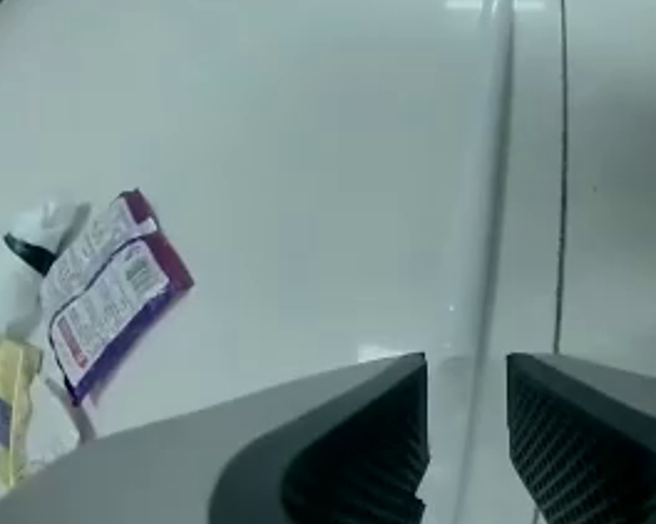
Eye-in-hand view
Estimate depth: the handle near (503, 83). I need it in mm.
170 mm
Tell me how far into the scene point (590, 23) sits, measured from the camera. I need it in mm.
157 mm
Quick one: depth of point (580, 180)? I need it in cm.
14.1 cm
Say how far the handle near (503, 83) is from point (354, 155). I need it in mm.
92 mm
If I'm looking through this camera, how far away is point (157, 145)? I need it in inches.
10.3 in
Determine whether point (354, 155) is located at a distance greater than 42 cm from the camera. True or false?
false
